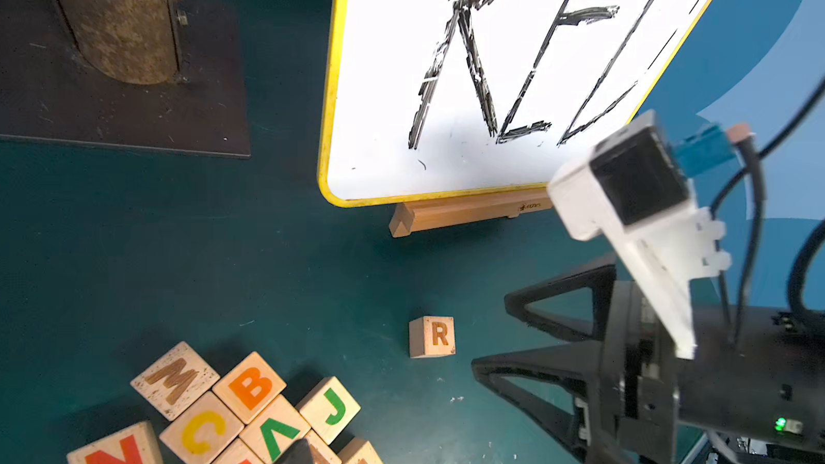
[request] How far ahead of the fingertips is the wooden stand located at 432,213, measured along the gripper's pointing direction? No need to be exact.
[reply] 20 cm.
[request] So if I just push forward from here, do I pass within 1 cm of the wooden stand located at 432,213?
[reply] No.
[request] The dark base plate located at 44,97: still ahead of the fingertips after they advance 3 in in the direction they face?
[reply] Yes.
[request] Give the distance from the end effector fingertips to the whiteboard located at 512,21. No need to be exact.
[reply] 23 cm.
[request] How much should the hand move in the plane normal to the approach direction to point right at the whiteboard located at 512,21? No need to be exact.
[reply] 4 cm to the right; 11 cm up.
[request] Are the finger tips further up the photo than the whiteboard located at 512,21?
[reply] No.
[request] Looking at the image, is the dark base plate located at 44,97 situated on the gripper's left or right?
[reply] Left.
